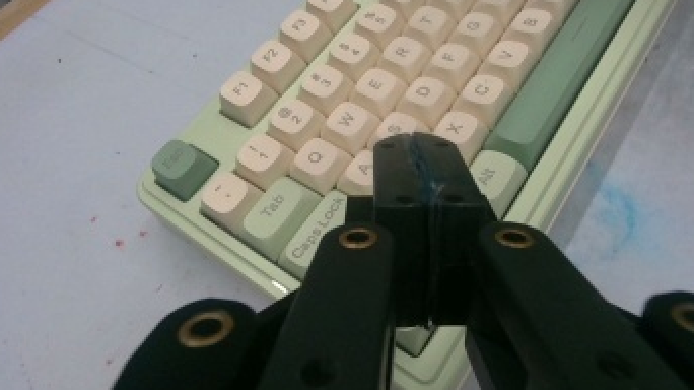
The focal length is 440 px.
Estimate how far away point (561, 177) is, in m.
0.146
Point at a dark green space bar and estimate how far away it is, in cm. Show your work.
Position in the image: (526, 126)
Endpoints: (552, 40), (593, 67)
Size in the image = sqrt((593 - 552)^2 + (67 - 40)^2) = 49 px
Physical size ≈ 1.8 cm
Depth = focal length * physical size / size in the image = 440 * 1.8 / 49 = 16.2 cm
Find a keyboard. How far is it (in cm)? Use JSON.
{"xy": [481, 51], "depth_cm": 17.1}
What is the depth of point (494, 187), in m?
0.139
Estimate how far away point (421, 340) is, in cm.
12.7
